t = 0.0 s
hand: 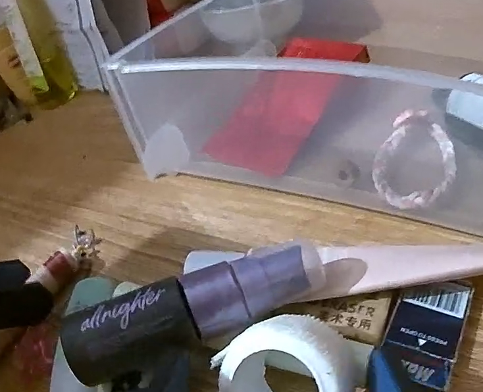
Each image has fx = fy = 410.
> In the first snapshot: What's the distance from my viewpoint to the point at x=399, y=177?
About 6.5 in
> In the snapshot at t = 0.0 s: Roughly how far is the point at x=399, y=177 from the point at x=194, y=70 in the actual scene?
About 4.0 in
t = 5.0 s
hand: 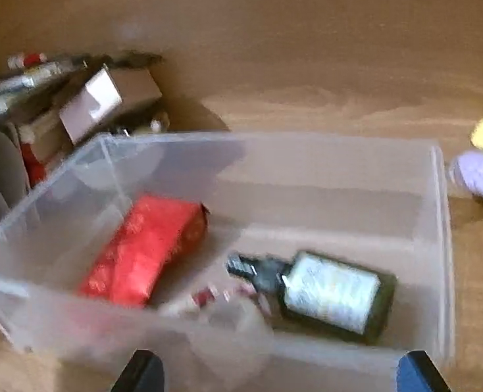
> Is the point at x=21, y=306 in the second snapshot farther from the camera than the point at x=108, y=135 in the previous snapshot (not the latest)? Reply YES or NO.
NO
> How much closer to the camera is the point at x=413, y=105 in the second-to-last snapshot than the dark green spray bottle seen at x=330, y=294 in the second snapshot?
2.1 in
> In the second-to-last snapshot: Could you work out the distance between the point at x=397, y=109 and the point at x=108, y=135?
About 9.2 in
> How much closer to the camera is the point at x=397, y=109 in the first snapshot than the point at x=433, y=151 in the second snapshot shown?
3.5 in
